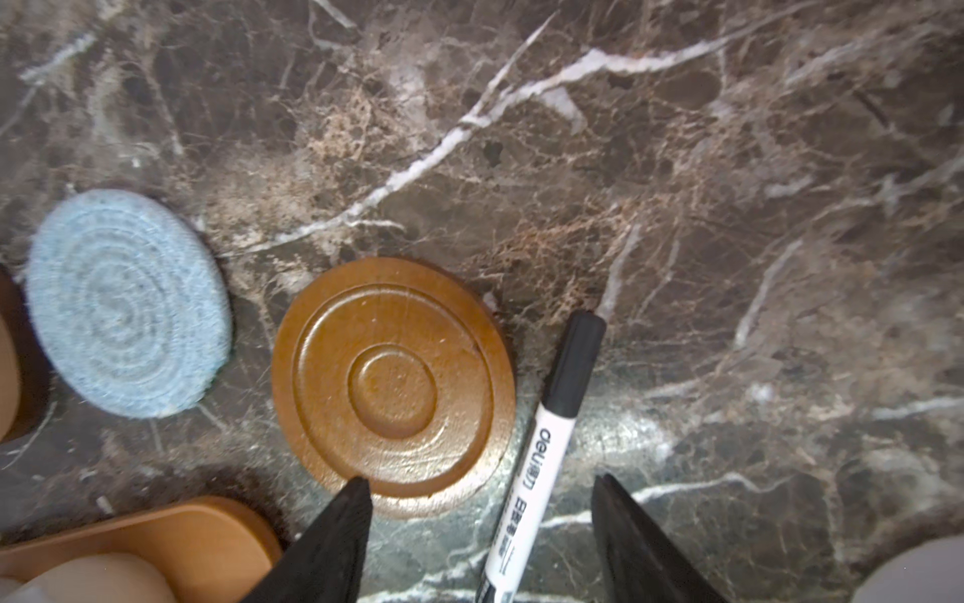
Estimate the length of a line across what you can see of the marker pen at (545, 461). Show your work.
Physical size ≈ 1.4 cm
Edges: (524, 454), (560, 466)
Apparent size = √((560 − 524)² + (466 − 454)²) = 38 px
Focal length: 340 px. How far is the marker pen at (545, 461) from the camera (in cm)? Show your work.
Distance = focal length × physical size ÷ apparent size = 340 × 1.4 ÷ 38 = 12.5 cm
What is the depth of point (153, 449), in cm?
18.2
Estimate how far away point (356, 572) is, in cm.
8.5
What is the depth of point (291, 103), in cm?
14.1
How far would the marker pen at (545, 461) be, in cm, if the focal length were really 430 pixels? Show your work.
Distance = focal length × physical size ÷ apparent size = 430 × 1.4 ÷ 38 = 15.8 cm
